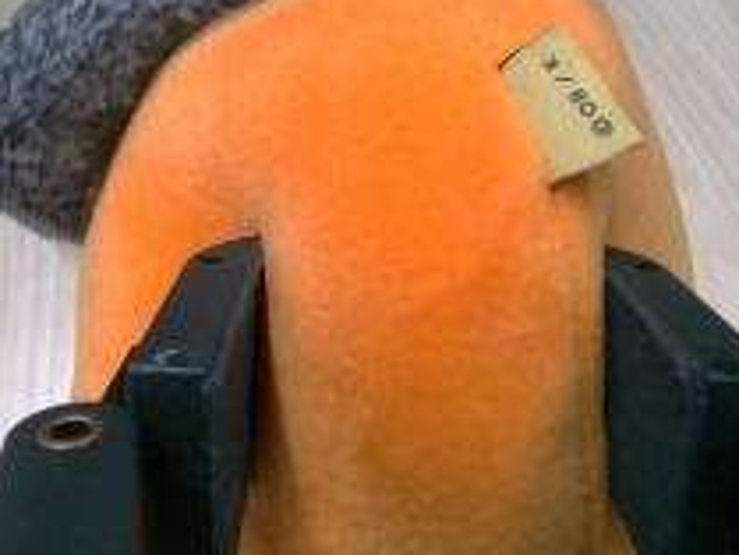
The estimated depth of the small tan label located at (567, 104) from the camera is 3.4 inches.
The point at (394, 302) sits 3.3 inches from the camera.
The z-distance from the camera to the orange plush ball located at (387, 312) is 3.3 inches.
